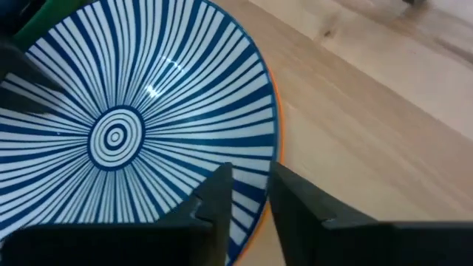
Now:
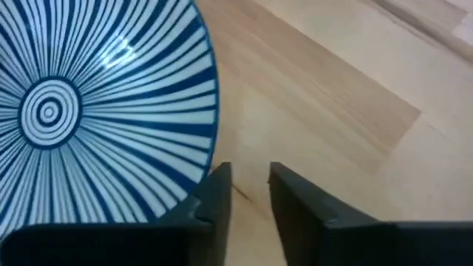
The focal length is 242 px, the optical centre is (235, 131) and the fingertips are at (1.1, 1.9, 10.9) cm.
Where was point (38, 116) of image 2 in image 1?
[105, 141]
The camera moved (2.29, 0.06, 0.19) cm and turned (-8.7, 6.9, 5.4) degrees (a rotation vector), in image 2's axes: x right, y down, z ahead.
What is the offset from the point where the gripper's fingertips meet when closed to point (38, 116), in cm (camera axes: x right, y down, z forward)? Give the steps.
In image 1: (105, 141)
Lens distortion: small, but the point shifts too little to triangulate reliably
Estimated depth ≈ 14.8 cm
Right of the camera ≈ -12.2 cm
Down from the camera ≈ -0.9 cm
From the fingertips = (right, down, depth) − fingertips = (-12.2, -0.9, 14.8) − (1.1, 1.9, 10.9) = (-13.3, -2.8, 3.9) cm
If I closed now, would that point be between the fingertips? no
